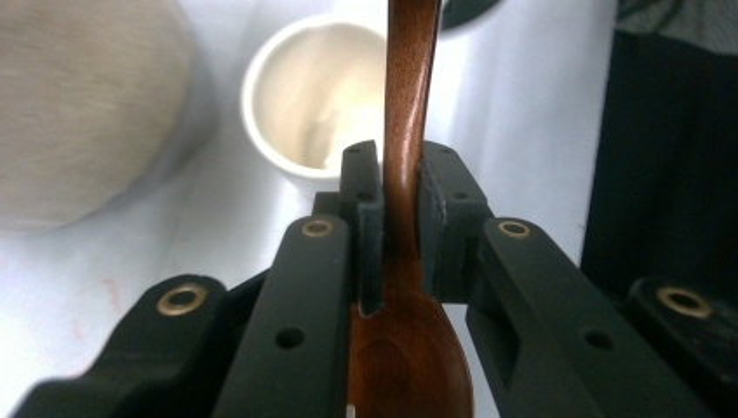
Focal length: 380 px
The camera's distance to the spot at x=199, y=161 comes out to 205 mm.
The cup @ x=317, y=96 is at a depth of 171 mm.
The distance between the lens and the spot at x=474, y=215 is 84 mm.
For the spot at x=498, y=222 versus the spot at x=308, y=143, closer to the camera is the spot at x=498, y=222.
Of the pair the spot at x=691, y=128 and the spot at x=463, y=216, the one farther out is the spot at x=691, y=128.
